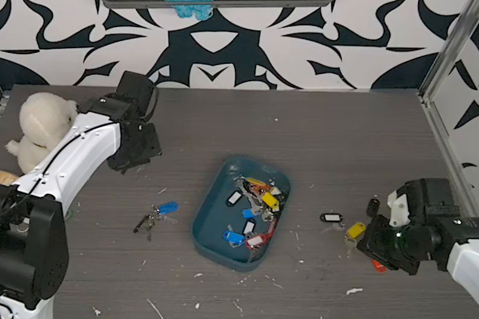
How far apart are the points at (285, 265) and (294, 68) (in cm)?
53.9
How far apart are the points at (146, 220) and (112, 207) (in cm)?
8.9
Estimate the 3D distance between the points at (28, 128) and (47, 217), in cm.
45.8
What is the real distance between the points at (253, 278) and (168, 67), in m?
0.58
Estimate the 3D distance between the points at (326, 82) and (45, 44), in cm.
74.4
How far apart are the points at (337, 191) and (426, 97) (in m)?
0.46
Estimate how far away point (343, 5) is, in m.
1.07
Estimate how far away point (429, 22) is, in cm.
112.0
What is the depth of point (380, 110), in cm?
123.8
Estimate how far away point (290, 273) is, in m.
0.92
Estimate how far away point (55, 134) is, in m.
0.91
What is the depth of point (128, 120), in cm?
67.8
